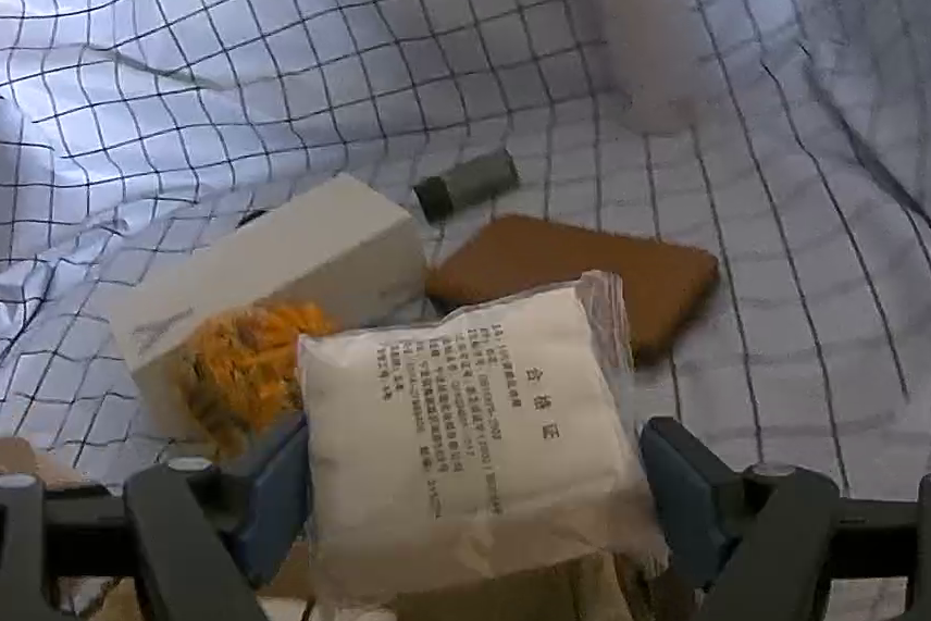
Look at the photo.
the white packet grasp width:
5.0 centimeters.
